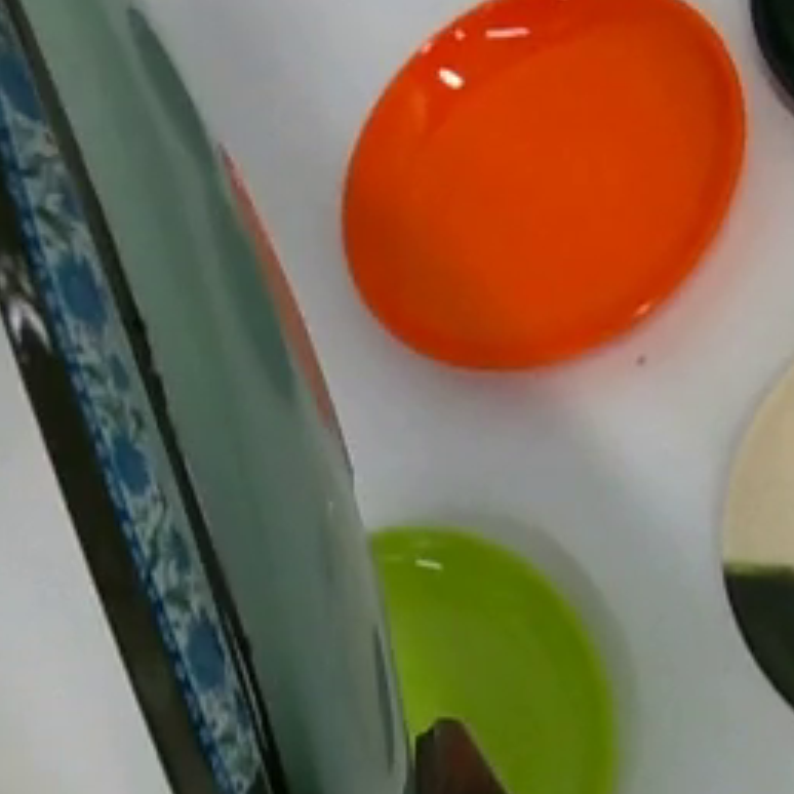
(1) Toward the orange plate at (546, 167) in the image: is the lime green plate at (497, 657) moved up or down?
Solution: up
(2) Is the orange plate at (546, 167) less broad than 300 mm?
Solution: yes
